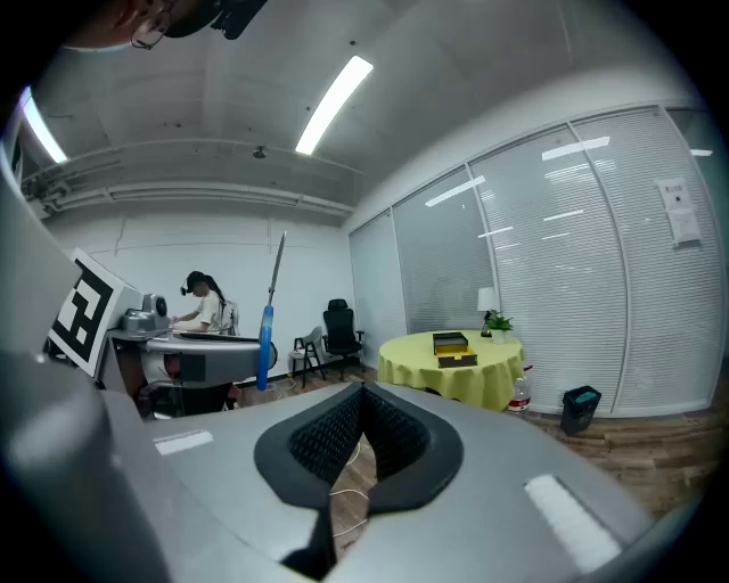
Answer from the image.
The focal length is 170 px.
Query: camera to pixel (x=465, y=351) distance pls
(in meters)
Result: 0.90 m
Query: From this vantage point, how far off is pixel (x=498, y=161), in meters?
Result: 1.12 m
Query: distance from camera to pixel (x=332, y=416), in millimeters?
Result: 77 mm
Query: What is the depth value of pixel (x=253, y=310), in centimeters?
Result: 225 cm
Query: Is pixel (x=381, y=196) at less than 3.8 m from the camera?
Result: yes
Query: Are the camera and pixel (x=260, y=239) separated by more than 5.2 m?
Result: no
